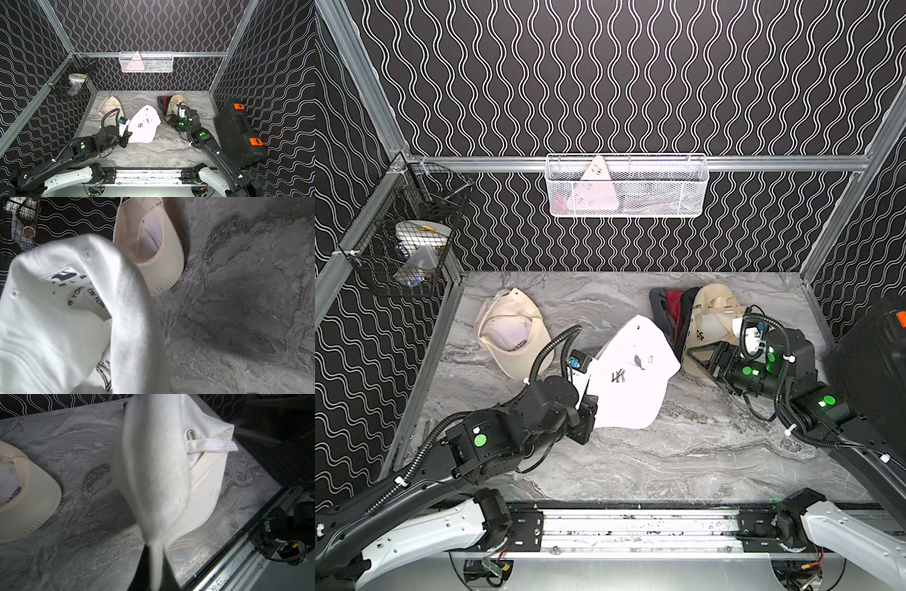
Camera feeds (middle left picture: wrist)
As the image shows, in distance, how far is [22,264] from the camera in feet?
0.609

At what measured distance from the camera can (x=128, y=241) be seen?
0.672 meters

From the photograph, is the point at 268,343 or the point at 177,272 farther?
the point at 177,272

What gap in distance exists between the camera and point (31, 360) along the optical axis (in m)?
0.213

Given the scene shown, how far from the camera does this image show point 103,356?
23.9 centimetres

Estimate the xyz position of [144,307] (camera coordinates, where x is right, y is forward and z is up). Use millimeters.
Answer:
(-8, 158, -6)

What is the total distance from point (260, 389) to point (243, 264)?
176 millimetres

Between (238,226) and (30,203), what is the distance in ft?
1.691

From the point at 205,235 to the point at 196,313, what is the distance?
14.7 cm

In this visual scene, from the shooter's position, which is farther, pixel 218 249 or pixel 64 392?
pixel 218 249

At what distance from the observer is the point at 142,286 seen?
16.3 centimetres

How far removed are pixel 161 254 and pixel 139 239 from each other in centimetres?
16.0

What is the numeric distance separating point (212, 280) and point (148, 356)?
32.9 centimetres

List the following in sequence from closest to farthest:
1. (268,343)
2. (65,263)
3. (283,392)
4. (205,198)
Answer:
1. (65,263)
2. (283,392)
3. (268,343)
4. (205,198)

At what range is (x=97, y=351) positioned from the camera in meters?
0.227

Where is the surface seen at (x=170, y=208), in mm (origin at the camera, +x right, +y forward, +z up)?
(33, 616, 214)

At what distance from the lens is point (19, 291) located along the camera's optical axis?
0.617ft

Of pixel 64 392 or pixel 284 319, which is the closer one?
pixel 64 392

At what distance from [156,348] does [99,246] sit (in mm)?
74

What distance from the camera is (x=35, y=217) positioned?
634 millimetres

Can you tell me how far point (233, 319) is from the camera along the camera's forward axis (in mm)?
404

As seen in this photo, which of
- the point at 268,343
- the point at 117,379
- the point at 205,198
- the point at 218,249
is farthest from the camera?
the point at 205,198

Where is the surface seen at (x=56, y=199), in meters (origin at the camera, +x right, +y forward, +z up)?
(-0.326, 0.794, 0.293)
